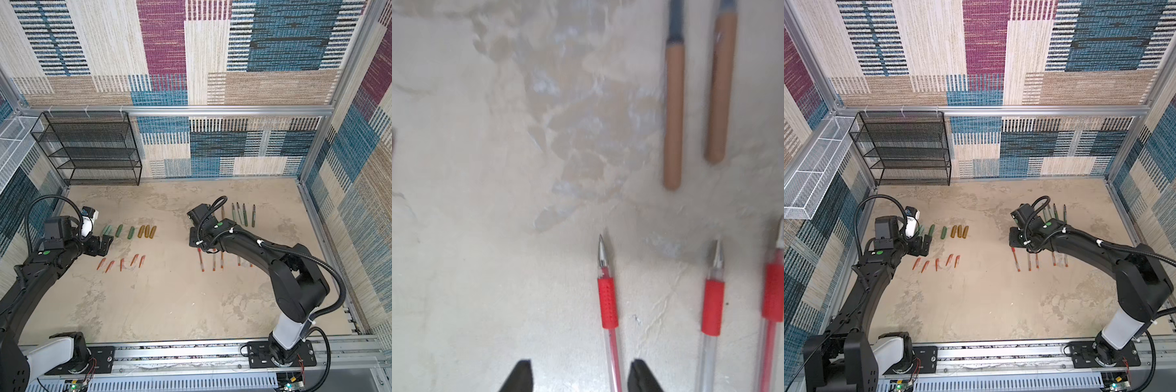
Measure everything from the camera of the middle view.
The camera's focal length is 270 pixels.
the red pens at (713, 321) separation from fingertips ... 4 inches
